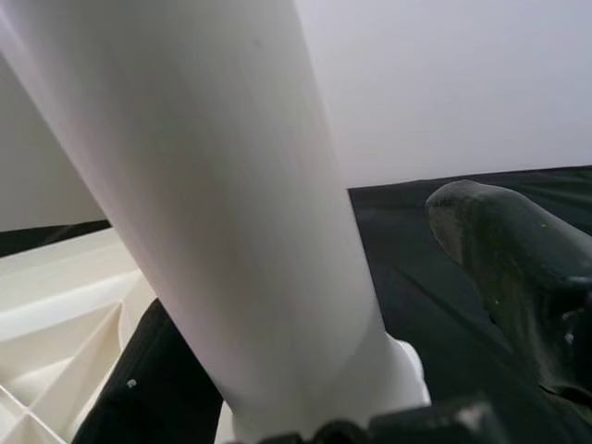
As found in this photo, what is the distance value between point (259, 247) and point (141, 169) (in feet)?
0.075

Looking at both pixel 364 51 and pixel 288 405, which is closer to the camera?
pixel 288 405

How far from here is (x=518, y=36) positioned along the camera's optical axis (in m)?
0.475

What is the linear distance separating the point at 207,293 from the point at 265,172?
0.074ft

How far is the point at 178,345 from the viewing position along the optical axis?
0.228ft

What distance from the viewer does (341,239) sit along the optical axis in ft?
0.218

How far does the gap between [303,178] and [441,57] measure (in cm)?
50.5

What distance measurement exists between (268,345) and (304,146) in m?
0.034

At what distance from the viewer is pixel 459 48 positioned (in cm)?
48.2

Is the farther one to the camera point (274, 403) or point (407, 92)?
point (407, 92)

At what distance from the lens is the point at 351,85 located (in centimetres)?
51.5

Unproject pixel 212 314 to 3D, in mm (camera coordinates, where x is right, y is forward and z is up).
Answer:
(-14, 63, -16)

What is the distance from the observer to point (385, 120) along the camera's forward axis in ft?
1.749

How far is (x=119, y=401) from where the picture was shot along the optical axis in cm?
6.0

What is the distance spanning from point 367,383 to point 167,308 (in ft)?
0.128

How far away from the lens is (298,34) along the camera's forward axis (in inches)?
2.48

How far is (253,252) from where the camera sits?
0.206 feet

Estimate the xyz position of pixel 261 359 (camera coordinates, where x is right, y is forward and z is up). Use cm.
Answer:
(-0.6, 6.4, -2.4)

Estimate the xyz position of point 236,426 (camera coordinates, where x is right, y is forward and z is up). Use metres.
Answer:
(-0.012, 0.073, -0.042)

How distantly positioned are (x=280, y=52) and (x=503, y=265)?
5.2cm

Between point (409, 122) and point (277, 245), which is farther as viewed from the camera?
point (409, 122)
